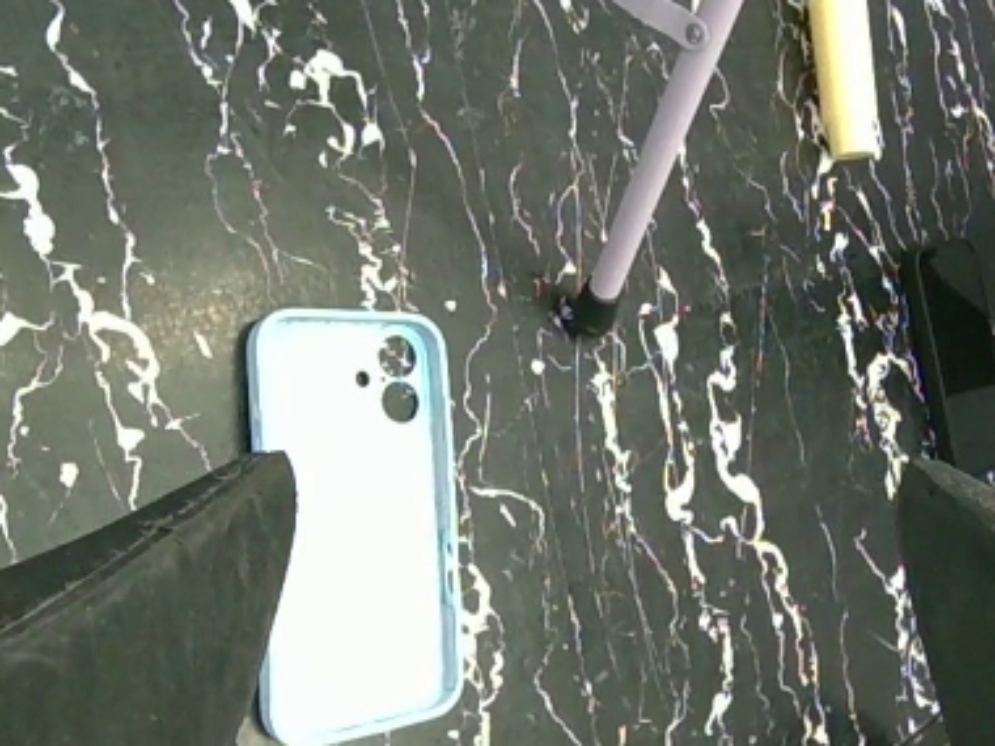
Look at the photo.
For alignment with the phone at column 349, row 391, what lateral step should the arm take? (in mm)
About 93 mm to the left, I think.
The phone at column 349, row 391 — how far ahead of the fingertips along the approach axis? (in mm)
Around 150 mm to go.
